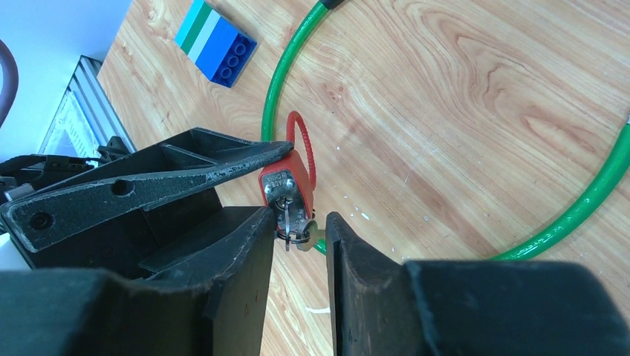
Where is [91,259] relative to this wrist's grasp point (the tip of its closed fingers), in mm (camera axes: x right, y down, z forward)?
(-104, 24, 8)

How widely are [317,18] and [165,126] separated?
0.891 feet

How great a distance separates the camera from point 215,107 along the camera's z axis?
405 millimetres

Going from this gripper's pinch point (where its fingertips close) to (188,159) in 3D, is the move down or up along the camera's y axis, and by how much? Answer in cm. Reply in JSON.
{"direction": "up", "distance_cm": 2.7}

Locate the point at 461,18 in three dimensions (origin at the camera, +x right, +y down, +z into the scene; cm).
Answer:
(12.3, -12.9, 25.9)

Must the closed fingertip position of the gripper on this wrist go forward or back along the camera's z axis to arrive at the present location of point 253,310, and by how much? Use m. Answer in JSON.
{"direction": "back", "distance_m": 0.046}

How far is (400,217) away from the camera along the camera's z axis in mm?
279

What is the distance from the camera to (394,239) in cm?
28.0

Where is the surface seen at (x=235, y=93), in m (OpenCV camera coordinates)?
(-0.093, -0.101, 0.388)

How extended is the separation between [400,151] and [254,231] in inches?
7.80

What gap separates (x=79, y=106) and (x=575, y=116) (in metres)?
0.732

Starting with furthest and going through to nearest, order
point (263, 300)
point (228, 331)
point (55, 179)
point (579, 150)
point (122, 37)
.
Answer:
point (122, 37), point (55, 179), point (579, 150), point (263, 300), point (228, 331)

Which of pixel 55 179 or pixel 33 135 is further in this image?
pixel 33 135

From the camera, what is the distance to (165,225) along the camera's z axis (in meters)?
0.185

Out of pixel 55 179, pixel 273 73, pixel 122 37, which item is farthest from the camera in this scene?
pixel 122 37

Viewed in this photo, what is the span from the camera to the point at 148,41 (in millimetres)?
489

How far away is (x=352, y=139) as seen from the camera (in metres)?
0.305

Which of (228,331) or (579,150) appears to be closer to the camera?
(228,331)

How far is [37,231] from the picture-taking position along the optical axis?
132 millimetres

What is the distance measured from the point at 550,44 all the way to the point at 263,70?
0.268 metres

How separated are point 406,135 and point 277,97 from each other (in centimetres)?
14.9

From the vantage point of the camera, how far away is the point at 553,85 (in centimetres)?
22.5

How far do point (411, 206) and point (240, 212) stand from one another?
149 millimetres

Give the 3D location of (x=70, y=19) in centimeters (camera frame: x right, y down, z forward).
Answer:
(-41.7, -27.2, 54.7)

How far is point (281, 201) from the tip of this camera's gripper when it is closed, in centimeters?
1.0

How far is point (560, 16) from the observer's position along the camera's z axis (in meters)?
0.225

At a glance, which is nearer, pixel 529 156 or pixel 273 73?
pixel 529 156
